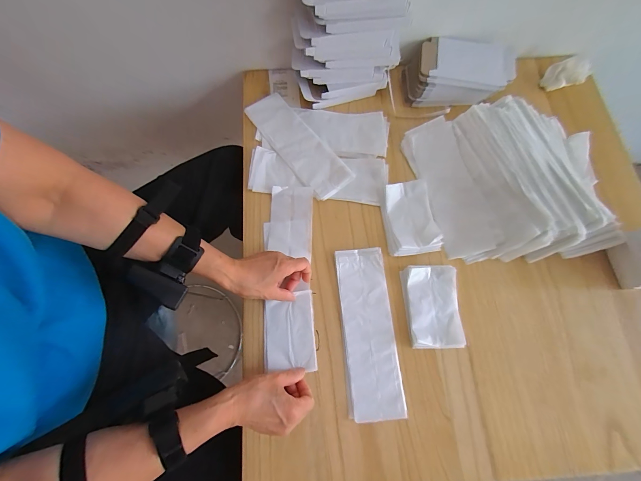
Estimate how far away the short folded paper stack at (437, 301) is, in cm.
44.7
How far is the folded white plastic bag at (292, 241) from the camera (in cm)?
46.4
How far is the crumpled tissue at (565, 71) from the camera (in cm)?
57.7
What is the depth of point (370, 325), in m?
0.437
